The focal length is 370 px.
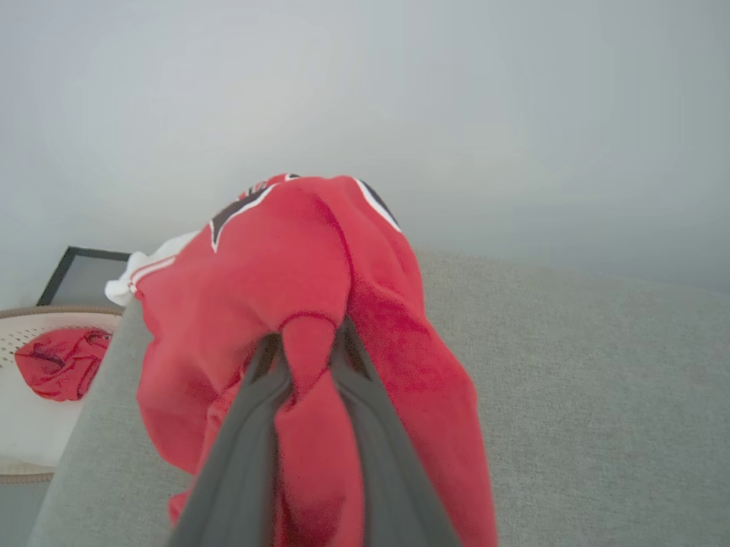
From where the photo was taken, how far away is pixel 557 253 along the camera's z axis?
57.5cm

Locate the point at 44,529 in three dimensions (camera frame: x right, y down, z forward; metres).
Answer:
(-0.230, 0.188, 0.236)

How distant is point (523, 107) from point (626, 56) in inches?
3.43

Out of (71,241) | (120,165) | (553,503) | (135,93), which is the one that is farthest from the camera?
(71,241)

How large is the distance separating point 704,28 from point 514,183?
208 millimetres

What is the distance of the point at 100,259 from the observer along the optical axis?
28.41 inches

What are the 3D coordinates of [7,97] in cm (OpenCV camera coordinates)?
(-44.1, -21.9, 38.9)

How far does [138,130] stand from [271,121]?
18.1 centimetres

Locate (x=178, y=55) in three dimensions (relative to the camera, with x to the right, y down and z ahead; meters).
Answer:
(-0.186, -0.221, 0.344)

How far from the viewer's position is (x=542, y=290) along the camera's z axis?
0.367m

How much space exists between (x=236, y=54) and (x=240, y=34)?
0.072 feet

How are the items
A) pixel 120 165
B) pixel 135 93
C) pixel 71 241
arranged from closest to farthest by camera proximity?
pixel 135 93 → pixel 120 165 → pixel 71 241

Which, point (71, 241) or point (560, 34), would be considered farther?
point (71, 241)

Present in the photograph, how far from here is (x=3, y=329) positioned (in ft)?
1.672

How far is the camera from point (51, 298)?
66.1 centimetres

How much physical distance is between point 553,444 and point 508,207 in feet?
1.015

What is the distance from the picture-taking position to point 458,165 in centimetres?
45.2

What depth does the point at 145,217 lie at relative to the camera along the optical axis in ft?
1.953

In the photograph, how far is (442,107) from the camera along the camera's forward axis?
0.387m

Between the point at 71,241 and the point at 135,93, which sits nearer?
the point at 135,93

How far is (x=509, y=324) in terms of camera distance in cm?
33.8

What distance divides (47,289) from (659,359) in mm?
922

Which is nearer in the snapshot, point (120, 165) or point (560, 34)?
point (560, 34)
